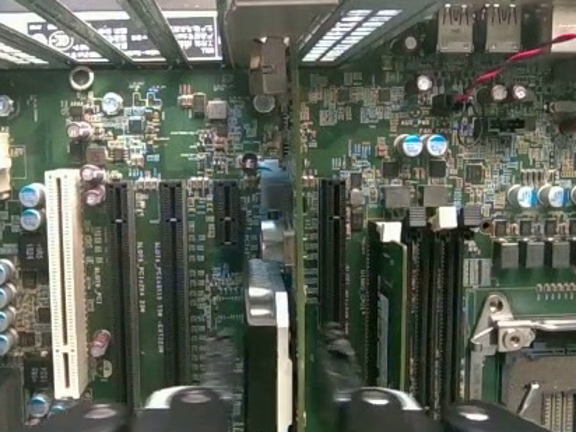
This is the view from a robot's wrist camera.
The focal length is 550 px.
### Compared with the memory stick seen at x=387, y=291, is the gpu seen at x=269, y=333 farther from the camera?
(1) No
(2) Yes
1

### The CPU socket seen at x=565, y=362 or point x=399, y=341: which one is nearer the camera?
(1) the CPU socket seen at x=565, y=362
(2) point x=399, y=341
2

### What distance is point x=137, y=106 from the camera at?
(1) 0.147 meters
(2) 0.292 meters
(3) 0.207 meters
3

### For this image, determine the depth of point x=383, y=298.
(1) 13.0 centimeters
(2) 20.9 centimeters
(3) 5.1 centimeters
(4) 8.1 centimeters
2

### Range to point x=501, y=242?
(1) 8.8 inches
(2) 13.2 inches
1

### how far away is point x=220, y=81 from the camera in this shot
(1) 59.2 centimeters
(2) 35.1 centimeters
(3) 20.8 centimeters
3

